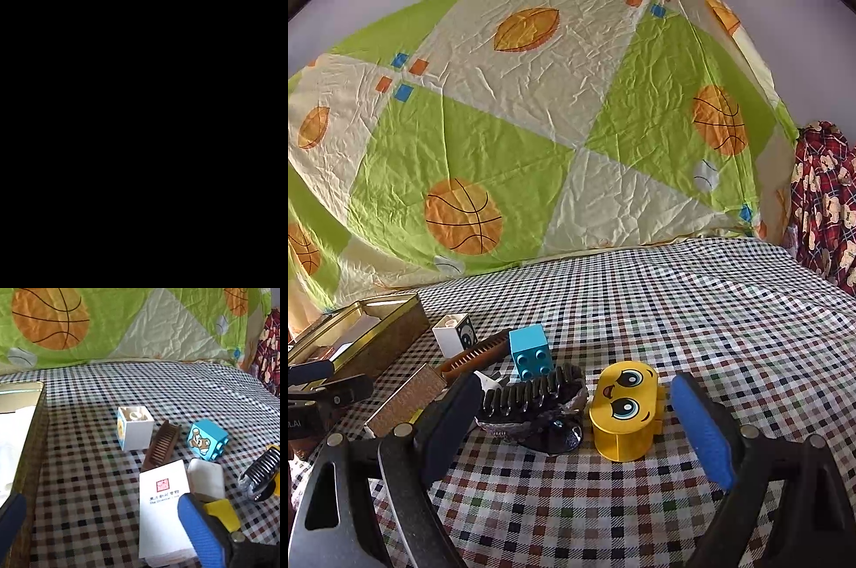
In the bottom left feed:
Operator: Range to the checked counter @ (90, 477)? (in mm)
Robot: About 186 mm from the camera.
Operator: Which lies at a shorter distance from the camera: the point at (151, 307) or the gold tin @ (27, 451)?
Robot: The closer one is the gold tin @ (27, 451).
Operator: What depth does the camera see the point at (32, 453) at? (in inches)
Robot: Somewhere near 6.0 in.
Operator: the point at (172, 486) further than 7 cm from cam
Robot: Yes.
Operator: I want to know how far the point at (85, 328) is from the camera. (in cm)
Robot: Approximately 37.1 cm.
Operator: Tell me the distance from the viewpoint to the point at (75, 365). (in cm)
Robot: Roughly 43.4 cm from the viewpoint.
